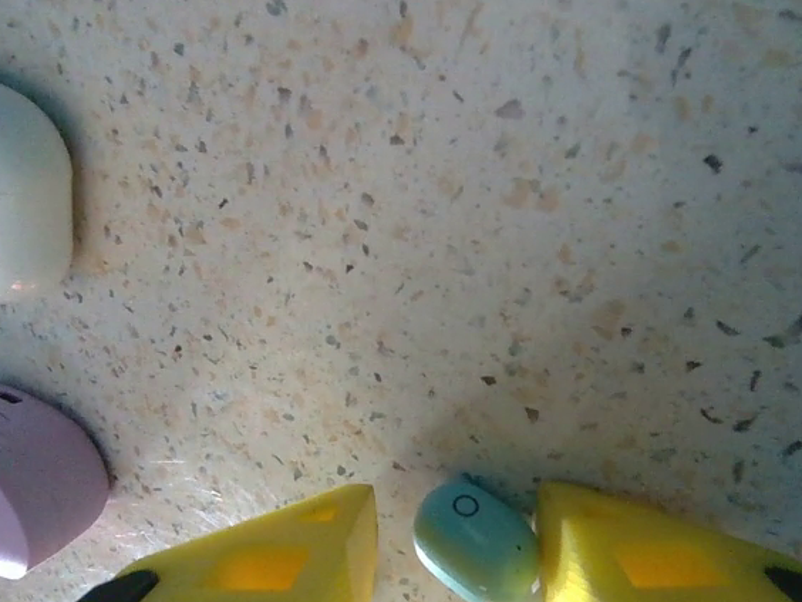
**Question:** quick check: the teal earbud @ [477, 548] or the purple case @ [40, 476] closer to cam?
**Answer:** the teal earbud

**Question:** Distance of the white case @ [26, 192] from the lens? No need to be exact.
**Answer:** 0.10 m

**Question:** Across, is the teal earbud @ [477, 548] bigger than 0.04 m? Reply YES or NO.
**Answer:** NO

